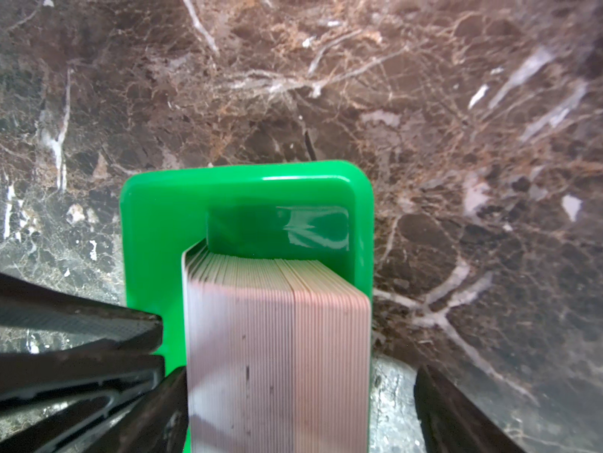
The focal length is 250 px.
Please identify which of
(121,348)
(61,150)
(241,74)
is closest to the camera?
(121,348)

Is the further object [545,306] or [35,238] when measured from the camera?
[35,238]

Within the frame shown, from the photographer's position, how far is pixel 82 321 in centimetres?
8.1

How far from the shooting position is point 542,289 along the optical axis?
9.3cm

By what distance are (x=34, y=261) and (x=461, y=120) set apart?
0.894 ft

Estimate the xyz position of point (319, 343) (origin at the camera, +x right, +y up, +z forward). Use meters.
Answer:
(0.005, -0.030, 0.069)

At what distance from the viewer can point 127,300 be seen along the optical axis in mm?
100

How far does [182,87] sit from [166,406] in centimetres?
13.5

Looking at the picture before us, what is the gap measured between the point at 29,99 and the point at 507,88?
27.0cm

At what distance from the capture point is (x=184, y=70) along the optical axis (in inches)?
5.31

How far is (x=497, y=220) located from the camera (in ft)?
0.317

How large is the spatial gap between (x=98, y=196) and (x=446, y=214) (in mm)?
193

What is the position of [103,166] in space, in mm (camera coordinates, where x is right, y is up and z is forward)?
(-120, 34, 156)

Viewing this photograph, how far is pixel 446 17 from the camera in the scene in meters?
0.099

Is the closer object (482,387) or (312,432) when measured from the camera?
(312,432)

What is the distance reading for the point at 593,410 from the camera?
0.296ft

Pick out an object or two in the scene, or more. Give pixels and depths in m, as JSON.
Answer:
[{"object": "credit cards", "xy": [276, 344], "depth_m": 0.073}]

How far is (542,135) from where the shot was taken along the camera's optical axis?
0.300 feet
